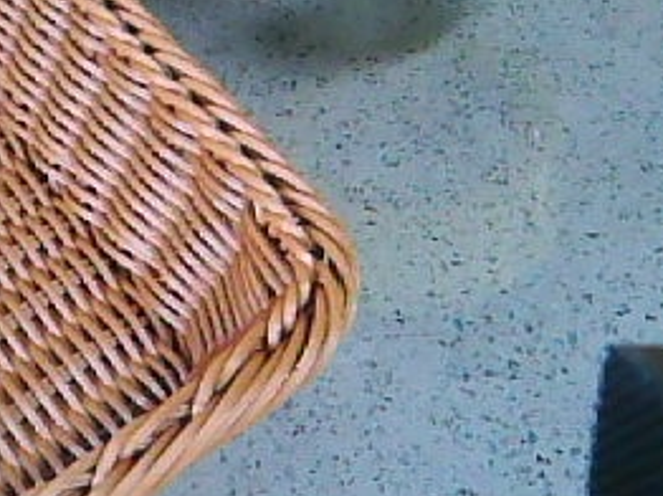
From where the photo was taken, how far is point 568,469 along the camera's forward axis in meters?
0.33

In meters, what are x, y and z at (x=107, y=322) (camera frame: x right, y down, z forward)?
(-0.060, 0.020, 0.336)

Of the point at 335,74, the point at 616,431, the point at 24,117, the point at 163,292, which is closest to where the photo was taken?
the point at 616,431

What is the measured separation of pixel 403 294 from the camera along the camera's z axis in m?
0.36

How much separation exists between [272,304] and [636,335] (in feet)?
0.38

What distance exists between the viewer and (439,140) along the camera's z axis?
1.268 ft

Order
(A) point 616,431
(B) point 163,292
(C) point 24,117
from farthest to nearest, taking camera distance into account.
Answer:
(C) point 24,117 > (B) point 163,292 > (A) point 616,431

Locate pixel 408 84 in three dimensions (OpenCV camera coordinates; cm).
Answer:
(2.5, -5.3, 40.0)

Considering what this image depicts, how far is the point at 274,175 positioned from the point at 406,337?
0.07 metres

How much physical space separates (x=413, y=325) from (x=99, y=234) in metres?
0.09

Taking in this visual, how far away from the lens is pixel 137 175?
1.096 feet

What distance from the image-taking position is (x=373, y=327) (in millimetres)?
350

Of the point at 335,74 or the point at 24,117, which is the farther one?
the point at 335,74

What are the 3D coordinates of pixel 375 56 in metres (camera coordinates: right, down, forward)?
(0.015, -0.063, 0.408)

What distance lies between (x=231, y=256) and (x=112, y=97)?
61 millimetres

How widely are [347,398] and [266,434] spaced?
0.078 ft

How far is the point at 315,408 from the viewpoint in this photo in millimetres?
336

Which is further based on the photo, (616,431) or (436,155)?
(436,155)

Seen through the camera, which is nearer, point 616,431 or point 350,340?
point 616,431

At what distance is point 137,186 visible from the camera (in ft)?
1.10

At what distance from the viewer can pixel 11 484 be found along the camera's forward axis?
0.31 m

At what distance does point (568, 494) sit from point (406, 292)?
0.230 ft

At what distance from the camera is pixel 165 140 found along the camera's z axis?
1.057 ft
